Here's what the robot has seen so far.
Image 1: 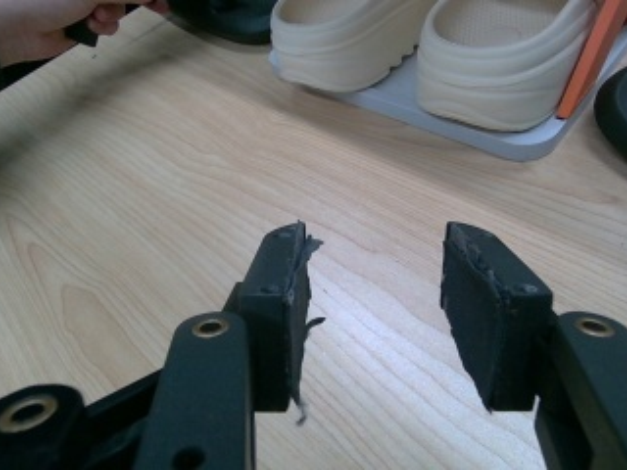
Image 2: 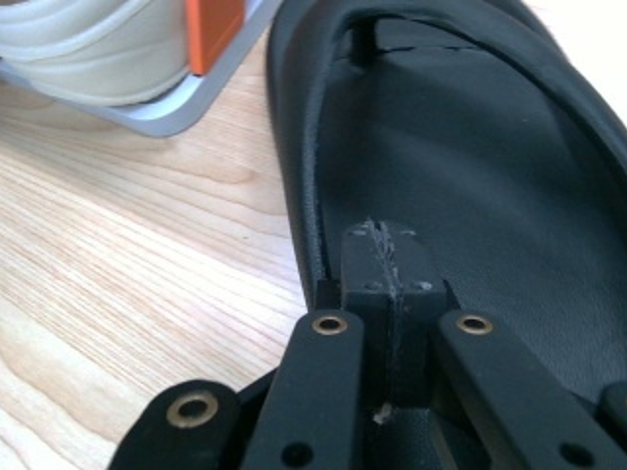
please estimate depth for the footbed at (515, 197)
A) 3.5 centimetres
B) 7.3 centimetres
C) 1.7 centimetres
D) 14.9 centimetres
D)
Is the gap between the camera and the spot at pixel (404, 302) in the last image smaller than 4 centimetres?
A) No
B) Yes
A)
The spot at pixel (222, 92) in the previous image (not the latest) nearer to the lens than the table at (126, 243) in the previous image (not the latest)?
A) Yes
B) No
B)
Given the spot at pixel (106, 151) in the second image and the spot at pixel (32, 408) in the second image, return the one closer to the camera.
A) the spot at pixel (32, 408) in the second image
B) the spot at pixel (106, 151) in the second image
A)
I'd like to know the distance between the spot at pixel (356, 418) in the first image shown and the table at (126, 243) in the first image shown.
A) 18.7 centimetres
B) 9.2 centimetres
A)
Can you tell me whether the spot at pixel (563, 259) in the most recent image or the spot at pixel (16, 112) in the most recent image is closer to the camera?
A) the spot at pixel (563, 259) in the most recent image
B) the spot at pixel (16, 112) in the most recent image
A)
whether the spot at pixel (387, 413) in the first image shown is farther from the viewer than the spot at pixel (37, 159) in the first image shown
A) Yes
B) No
B)
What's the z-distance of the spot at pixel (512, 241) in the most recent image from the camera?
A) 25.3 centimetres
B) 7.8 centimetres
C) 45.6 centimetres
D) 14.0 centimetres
D)
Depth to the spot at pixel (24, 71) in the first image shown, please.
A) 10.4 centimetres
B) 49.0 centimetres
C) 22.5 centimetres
B)
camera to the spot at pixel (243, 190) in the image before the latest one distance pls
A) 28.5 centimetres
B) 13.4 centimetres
A)
